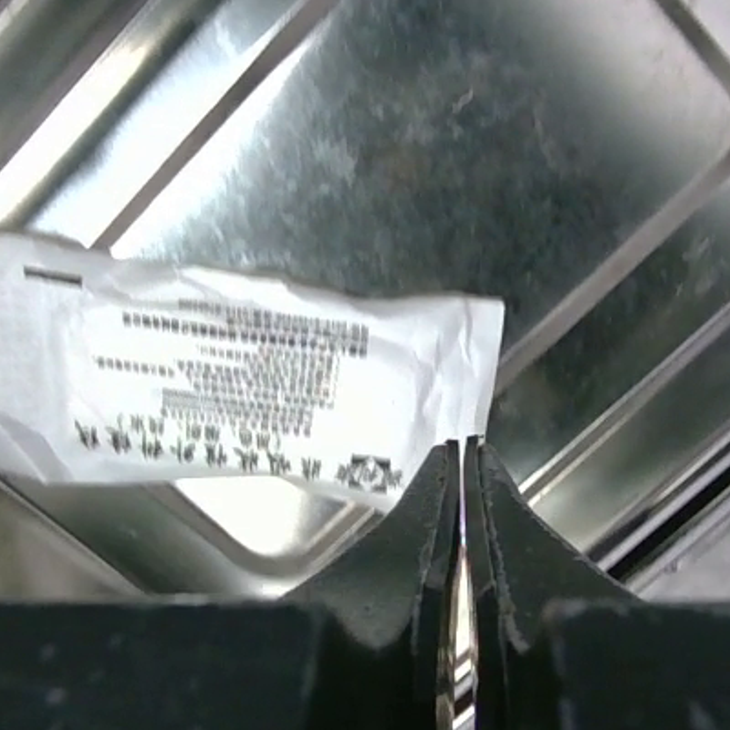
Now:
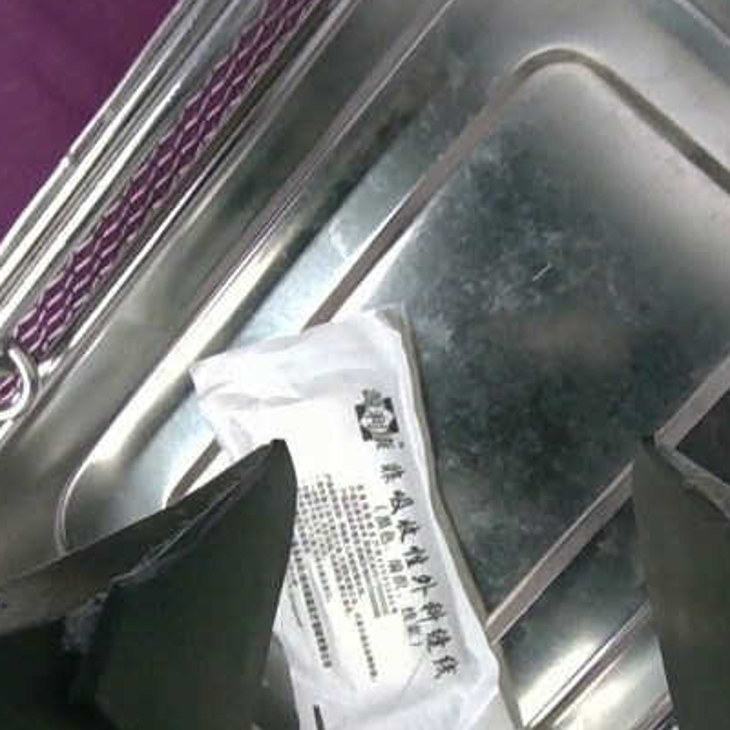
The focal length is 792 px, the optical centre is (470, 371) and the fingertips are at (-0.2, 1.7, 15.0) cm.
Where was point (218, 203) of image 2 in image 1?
out of view
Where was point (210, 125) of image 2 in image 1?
out of view
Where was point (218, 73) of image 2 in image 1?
out of view
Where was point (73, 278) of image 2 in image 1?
out of view
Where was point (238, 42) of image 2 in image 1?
out of view
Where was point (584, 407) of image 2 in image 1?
[498, 259]
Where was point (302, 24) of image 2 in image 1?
out of view
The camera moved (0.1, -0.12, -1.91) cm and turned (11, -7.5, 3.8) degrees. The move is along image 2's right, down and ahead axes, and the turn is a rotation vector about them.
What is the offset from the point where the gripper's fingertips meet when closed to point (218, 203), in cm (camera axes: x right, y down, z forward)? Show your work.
Match in image 1: out of view, so can't triangulate
Estimated depth ≈ 17.9 cm
Right of the camera = (x - centre x) × depth / focal length = (218 - 470) × 17.9 / 792 = -5.7 cm
Down from the camera = (y - centre y) × depth / focal length = (203 - 371) × 17.9 / 792 = -3.8 cm
Offset = (right, down, depth) - fingertips = (-5.7, -3.8, 17.9) - (-0.2, 1.7, 15.0) = (-5.5, -5.5, 2.9) cm
Would the fingertips close on that exact spot? no
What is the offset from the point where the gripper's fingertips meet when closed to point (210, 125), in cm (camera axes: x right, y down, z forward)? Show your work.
Match in image 1: out of view, so can't triangulate
Estimated depth ≈ 15.6 cm
Right of the camera = (x - centre x) × depth / focal length = (210 - 470) × 15.6 / 792 = -5.1 cm
Down from the camera = (y - centre y) × depth / focal length = (125 - 371) × 15.6 / 792 = -4.8 cm
Offset = (right, down, depth) - fingertips = (-5.1, -4.8, 15.6) - (-0.2, 1.7, 15.0) = (-4.9, -6.5, 0.6) cm
Would the fingertips close on that exact spot? no
